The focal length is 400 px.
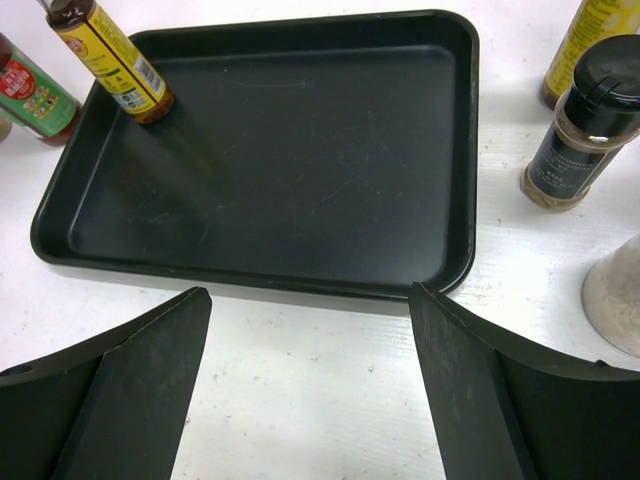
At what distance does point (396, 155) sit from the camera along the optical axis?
297 millimetres

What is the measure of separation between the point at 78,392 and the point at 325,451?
197 millimetres

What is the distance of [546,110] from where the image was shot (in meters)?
0.287

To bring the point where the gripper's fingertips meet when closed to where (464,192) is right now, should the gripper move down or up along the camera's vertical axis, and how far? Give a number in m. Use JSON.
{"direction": "up", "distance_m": 0.053}

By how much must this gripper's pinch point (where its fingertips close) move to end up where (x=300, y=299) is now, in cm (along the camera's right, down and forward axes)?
(-1.0, 2.0, 12.4)

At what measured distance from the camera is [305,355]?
10.18 inches

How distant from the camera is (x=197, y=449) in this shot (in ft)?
0.823

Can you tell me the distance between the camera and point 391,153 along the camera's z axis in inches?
11.78

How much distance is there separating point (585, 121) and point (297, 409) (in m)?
0.225

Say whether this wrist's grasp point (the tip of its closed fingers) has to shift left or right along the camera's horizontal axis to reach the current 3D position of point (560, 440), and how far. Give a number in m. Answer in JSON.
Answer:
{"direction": "right", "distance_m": 0.041}

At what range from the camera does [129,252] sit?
317 millimetres

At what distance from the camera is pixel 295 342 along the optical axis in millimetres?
263

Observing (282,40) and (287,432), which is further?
(282,40)

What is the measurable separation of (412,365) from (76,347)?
0.644ft

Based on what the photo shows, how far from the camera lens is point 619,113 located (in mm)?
174

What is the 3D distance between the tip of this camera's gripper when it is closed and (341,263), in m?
0.127

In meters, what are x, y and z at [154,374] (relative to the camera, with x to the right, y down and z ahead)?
(-0.043, 0.034, 0.101)

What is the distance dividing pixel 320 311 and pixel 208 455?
0.379ft

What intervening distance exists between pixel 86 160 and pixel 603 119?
15.16 inches

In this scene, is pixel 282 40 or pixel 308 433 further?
pixel 282 40

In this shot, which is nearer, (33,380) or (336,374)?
(33,380)

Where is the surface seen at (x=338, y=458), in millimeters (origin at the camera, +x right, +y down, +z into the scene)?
(10, 128, 232)

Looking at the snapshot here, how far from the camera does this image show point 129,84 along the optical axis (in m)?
0.321

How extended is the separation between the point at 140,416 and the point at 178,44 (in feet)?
1.243

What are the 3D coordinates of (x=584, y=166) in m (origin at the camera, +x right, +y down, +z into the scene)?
(0.143, -0.042, 0.212)

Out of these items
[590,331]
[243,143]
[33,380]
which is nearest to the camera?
[33,380]

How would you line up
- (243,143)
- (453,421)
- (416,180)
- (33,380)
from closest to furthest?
(33,380) → (453,421) → (416,180) → (243,143)
